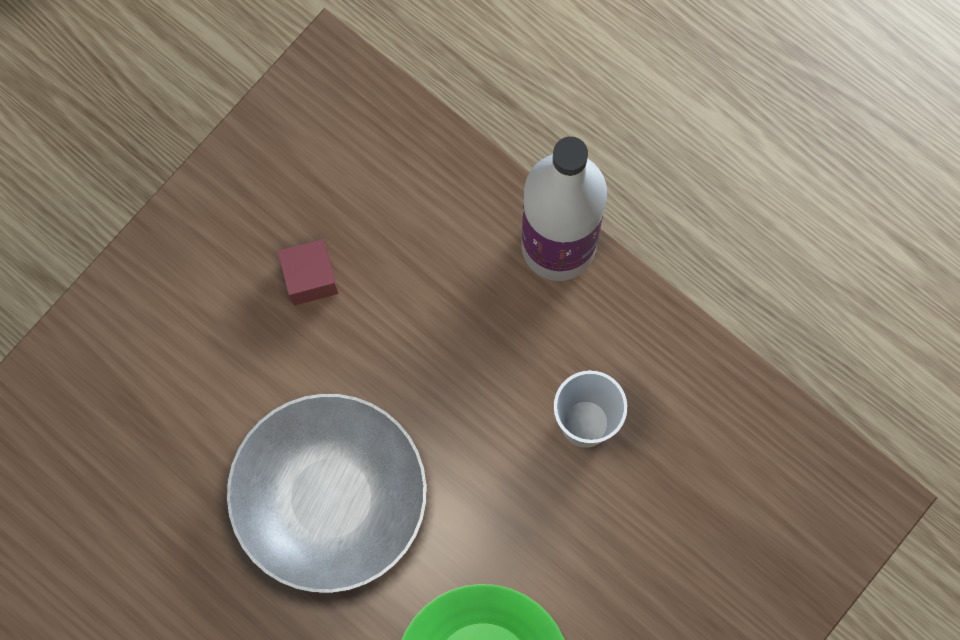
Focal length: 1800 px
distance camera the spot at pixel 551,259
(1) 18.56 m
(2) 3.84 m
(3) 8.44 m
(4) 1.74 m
4
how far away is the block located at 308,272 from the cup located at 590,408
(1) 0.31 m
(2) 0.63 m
1
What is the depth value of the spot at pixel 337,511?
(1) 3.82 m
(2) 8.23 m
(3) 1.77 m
3
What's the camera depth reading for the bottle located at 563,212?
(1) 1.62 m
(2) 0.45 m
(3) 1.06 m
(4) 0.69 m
1
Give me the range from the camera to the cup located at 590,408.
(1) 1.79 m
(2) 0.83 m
1
